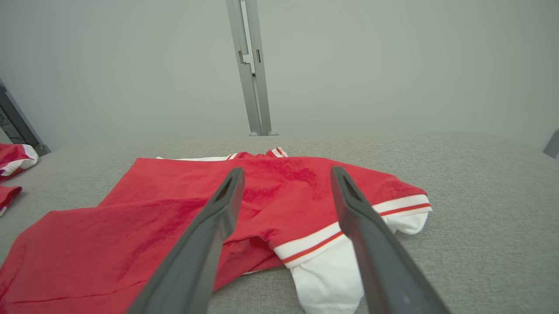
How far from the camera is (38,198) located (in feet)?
1.04

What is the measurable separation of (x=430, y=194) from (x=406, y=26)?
0.51 meters

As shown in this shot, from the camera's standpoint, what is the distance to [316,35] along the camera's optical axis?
592 mm

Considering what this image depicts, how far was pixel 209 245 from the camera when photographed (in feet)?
0.23

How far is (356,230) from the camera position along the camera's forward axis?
77mm

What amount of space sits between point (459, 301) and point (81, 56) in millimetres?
1062

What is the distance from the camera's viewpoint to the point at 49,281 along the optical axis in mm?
179

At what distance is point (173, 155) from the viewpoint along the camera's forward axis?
1.293 ft

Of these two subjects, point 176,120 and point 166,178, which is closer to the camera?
point 166,178

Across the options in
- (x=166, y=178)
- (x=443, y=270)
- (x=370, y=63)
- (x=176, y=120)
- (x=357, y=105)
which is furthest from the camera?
(x=176, y=120)

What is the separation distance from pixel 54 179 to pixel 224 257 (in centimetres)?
40.7

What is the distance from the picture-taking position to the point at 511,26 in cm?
52.0

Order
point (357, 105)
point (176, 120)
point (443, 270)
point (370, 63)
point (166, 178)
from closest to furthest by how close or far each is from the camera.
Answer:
point (443, 270), point (166, 178), point (370, 63), point (357, 105), point (176, 120)

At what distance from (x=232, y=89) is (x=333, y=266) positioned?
639 mm

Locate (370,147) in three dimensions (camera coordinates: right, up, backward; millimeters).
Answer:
(155, 16, -365)

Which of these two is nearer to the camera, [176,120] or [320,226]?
[320,226]

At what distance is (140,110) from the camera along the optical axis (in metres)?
0.77

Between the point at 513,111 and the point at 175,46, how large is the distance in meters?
1.05

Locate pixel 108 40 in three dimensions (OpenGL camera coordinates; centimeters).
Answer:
(-53.4, 36.6, -65.5)

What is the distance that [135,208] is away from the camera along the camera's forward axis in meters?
0.21

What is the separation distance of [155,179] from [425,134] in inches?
17.58

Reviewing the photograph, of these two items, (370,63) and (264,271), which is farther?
(370,63)

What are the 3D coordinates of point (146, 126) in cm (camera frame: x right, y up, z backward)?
(-49.8, 11.4, -80.6)
